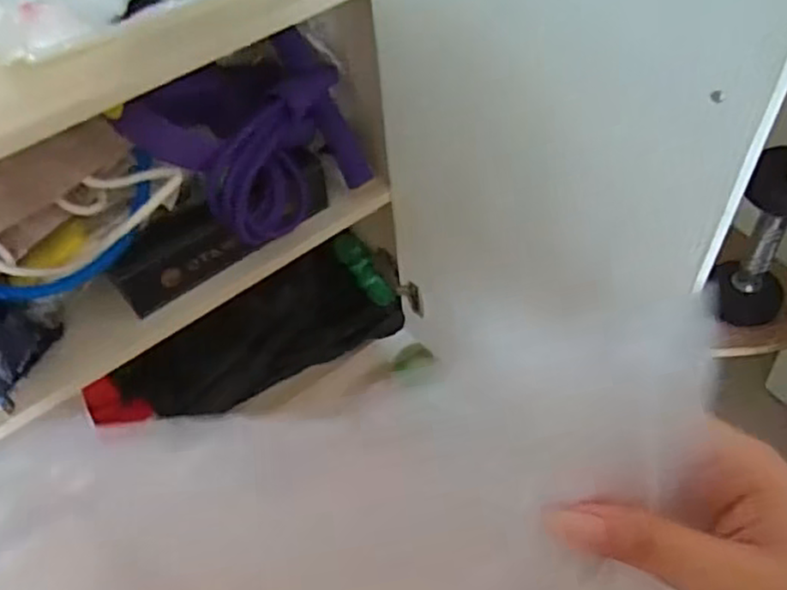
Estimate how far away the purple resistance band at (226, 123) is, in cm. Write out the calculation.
Edges: (135, 148), (328, 60)
Real span ≈ 22.0 cm
Apparent span = √((328 - 135)² + (148 - 60)²) = 212 px
Focal length ≈ 680 px
Distance from the camera = focal length × real span / apparent span = 680 × 22.0 / 212 = 70.6 cm
